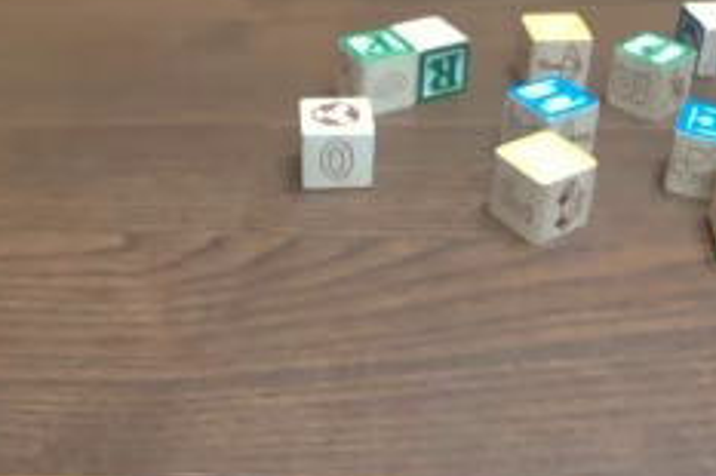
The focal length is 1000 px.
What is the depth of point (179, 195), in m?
0.433
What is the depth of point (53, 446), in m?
0.312
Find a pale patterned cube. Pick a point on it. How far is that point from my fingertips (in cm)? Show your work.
Where the fingertips would meet: pixel (296, 474), depth ≈ 9.5 cm
Pale patterned cube: pixel (336, 118), depth ≈ 42.6 cm
Forward = object depth - fingertip depth = 42.6 - 9.5 = 33.1 cm
Right of the fingertips ≈ 1.3 cm
Down from the fingertips ≈ -3.5 cm
Distance = sqrt(forward^2 + right^2 + down^2) = sqrt(33.1^2 + 1.3^2 + (-3.5)^2) = 33.3 cm
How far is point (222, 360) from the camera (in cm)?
34.4
